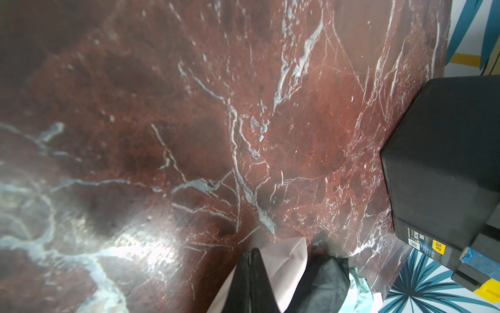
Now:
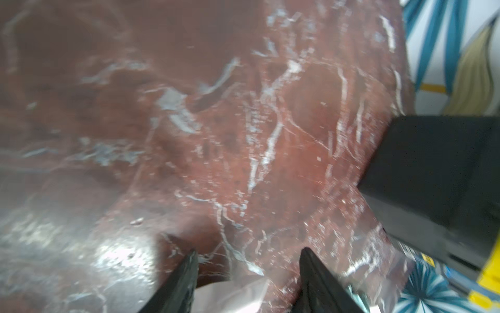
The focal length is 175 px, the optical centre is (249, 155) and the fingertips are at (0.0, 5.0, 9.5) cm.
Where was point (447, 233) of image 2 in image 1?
[497, 199]
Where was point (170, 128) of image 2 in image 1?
out of view
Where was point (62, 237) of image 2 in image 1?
out of view
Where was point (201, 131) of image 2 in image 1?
out of view
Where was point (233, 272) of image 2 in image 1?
[240, 219]
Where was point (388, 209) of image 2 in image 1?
[416, 176]
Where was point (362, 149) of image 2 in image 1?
[392, 106]
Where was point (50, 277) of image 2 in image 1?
out of view
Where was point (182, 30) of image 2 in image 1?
out of view
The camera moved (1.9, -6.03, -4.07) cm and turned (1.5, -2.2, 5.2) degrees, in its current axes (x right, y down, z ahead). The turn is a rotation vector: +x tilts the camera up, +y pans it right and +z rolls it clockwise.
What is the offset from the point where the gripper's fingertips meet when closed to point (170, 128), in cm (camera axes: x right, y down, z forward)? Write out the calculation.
Match in image 1: out of view, so can't triangulate
Depth ≈ 11.6 cm
Right of the camera = (x - centre x) * depth / focal length = (170 - 249) * 11.6 / 175 = -5.2 cm
Down from the camera = (y - centre y) * depth / focal length = (128 - 155) * 11.6 / 175 = -1.8 cm
Offset = (right, down, depth) - fingertips = (-5.2, -1.8, 11.6) - (0.0, 5.0, 9.5) = (-5.2, -6.8, 2.1) cm
Between the fingers? no
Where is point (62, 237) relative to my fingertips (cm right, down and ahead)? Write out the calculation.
Match in image 1: out of view, so can't triangulate
Depth ≈ 9.8 cm
Right of the camera ≈ -10.5 cm
Down from the camera ≈ 4.3 cm
Offset = (right, down, depth) - fingertips = (-10.5, 4.3, 9.8) - (0.0, 5.0, 9.5) = (-10.5, -0.7, 0.3) cm
Between the fingers? no
